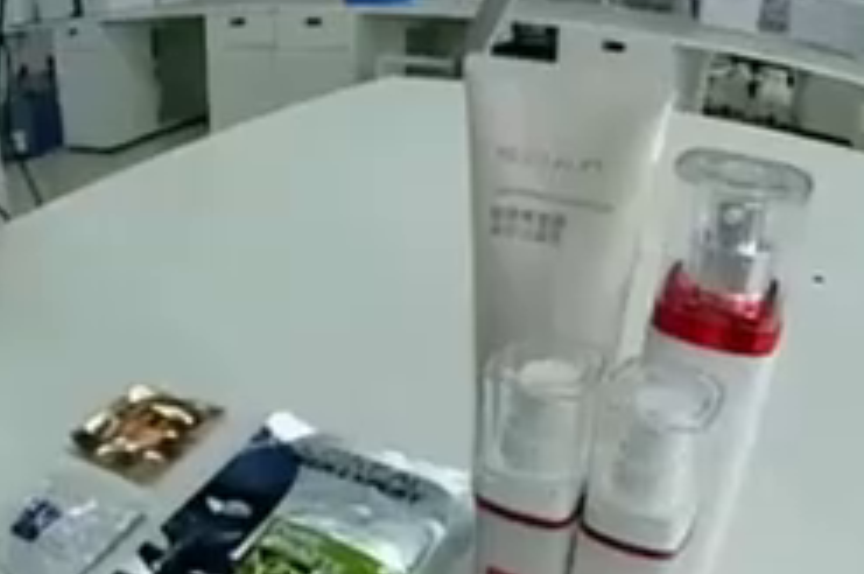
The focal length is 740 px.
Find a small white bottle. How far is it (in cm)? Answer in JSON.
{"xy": [641, 505], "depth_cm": 18.1}
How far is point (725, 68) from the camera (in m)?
4.309
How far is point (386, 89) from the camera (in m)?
1.111
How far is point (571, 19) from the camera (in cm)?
242.6
